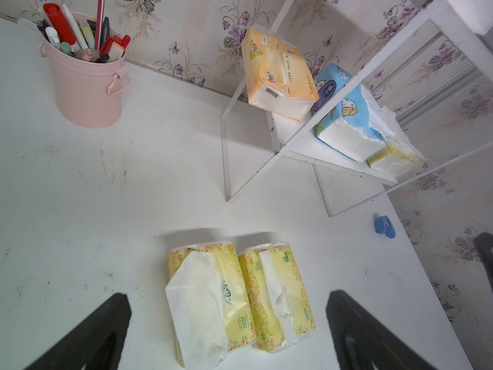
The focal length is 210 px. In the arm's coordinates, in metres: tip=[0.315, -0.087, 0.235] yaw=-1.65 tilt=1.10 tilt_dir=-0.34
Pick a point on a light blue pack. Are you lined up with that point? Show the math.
Light blue pack: pixel (350, 128)
Going straight down, the gripper lands at: (149, 317)
Error right in the image ≈ 0.199 m
Error up in the image ≈ 0.211 m
Image right, in the arm's axes = (cos(yaw), sin(yaw)) = (cos(-1.65), sin(-1.65)) = (-0.079, -0.997)
Image up, in the arm's axes = (-sin(yaw), cos(yaw)) = (0.997, -0.079)
Move = error right · image right + error up · image up = 0.199 · (-0.079, -0.997) + 0.211 · (0.997, -0.079) = (0.195, -0.215) m
Target = tip + move = (0.315, -0.087) + (0.195, -0.215) = (0.510, -0.302) m
Length of the move = √(0.195² + (-0.215)²) = 0.290 m
Lined up (within 0.02 m)? 0.290 ≥ 0.02, so no
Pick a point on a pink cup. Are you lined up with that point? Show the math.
Pink cup: pixel (88, 83)
Going straight down, the gripper lands at: (149, 317)
Error right in the image ≈ -0.142 m
Error up in the image ≈ 0.247 m
Image right, in the arm's axes = (cos(yaw), sin(yaw)) = (cos(-1.65), sin(-1.65)) = (-0.079, -0.997)
Image up, in the arm's axes = (-sin(yaw), cos(yaw)) = (0.997, -0.079)
Move = error right · image right + error up · image up = -0.142 · (-0.079, -0.997) + 0.247 · (0.997, -0.079) = (0.257, 0.122) m
Target = tip + move = (0.315, -0.087) + (0.257, 0.122) = (0.572, 0.035) m
Length of the move = √(0.257² + 0.122²) = 0.284 m
Lined up (within 0.02 m)? 0.284 ≥ 0.02, so no
